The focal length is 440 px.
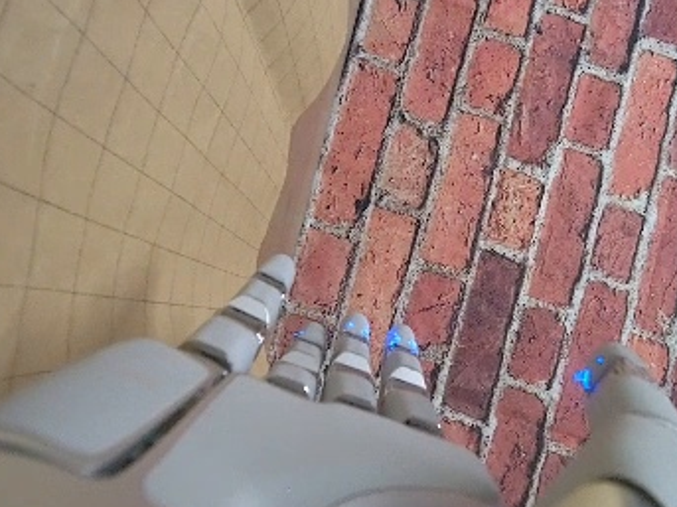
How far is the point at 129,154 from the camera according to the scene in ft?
0.610

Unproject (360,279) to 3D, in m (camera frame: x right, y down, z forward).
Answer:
(0.029, 0.030, 0.522)

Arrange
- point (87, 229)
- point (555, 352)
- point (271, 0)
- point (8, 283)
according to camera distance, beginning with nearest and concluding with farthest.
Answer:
point (8, 283)
point (87, 229)
point (271, 0)
point (555, 352)

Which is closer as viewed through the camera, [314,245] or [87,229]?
[87,229]

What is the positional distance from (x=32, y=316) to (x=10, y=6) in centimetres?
8.2

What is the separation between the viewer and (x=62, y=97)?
0.489 ft

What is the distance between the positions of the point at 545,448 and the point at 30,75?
543mm

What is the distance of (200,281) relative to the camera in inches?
10.87

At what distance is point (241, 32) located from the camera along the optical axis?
0.259 m

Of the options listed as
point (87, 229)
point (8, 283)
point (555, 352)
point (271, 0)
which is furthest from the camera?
point (555, 352)

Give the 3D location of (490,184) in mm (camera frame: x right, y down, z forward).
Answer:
(189, -77, 526)

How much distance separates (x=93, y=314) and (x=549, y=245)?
0.482 meters

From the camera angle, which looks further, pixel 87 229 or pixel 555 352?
pixel 555 352

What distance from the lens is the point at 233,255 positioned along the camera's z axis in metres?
0.322

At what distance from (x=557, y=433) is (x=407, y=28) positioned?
1.613ft

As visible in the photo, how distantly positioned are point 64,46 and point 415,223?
16.50 inches

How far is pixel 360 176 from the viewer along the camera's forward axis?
53.9 cm

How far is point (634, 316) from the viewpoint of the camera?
1.619ft

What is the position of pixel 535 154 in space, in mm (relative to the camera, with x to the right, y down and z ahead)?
(246, -111, 527)

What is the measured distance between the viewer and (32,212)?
14.7 centimetres

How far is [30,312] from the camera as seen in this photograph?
154mm

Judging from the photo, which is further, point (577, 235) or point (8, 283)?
point (577, 235)

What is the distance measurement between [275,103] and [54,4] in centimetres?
20.3
